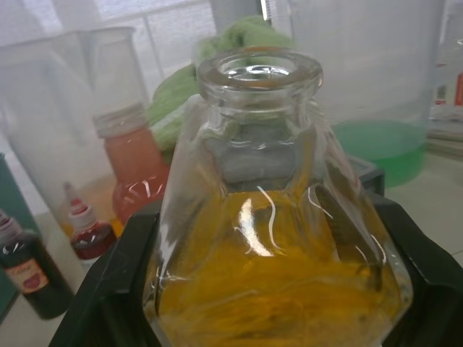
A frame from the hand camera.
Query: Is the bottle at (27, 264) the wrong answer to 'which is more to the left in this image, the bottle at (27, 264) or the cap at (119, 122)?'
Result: No.
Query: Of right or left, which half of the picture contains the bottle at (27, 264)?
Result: Left.
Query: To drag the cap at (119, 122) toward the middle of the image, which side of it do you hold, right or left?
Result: Right.
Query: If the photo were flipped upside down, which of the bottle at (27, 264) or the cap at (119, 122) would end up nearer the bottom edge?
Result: The cap.
